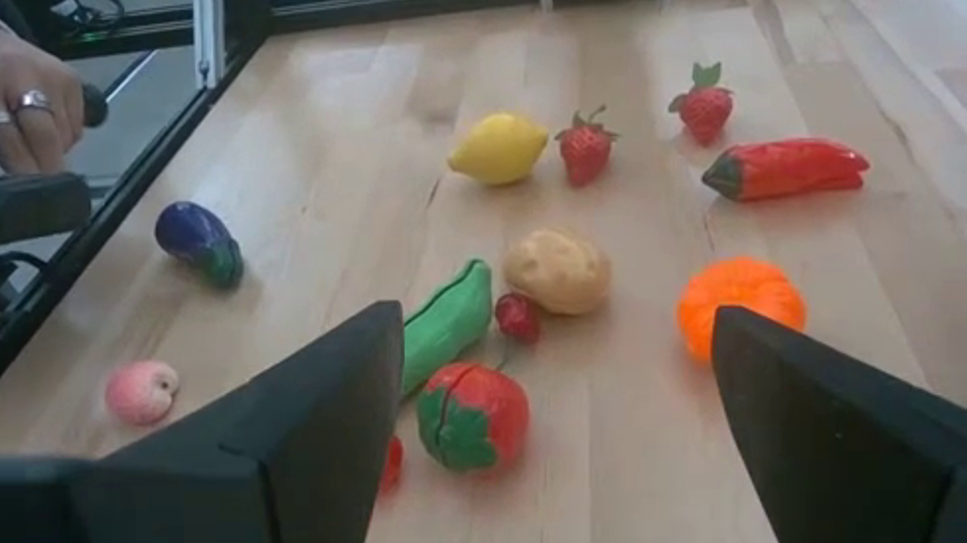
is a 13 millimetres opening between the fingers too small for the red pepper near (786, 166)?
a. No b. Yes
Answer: b.
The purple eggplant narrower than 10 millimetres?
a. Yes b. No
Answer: b.
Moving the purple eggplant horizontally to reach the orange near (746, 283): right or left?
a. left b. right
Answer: b.
